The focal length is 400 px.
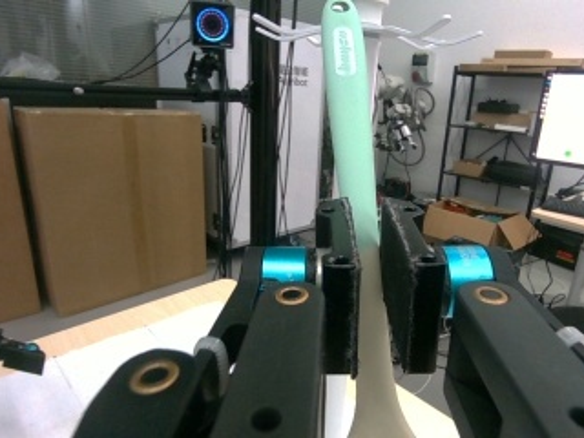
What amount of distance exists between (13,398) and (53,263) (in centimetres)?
142.9

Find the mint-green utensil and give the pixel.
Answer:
[351,137]

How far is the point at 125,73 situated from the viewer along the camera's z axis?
2.292m

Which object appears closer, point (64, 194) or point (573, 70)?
point (573, 70)

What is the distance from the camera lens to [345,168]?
0.112m

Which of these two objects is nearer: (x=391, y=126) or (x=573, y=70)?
(x=573, y=70)

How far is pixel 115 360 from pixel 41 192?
4.524 ft

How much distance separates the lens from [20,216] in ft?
5.727

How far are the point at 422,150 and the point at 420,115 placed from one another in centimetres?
29.1

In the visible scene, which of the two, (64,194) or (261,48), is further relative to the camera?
(64,194)

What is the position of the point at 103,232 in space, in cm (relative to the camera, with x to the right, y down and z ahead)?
(-85.3, 6.2, 187.3)

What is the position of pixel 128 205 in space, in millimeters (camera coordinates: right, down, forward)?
(-758, -64, 1919)

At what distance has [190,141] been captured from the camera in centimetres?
204.9

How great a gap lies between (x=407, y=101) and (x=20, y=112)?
8.607 ft

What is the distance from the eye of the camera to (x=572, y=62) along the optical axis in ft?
7.612

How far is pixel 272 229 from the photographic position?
1.590m

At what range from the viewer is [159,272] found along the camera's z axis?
2110mm

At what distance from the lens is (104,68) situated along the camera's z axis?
234.0 centimetres
